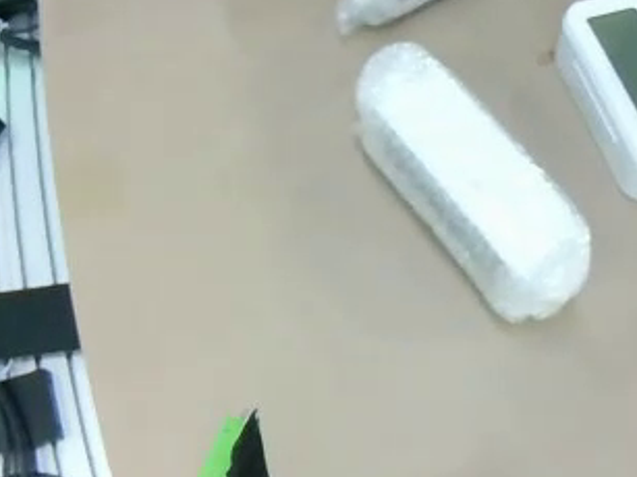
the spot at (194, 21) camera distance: 547 millimeters.
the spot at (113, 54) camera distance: 544 millimeters.
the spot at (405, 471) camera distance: 415 millimeters.
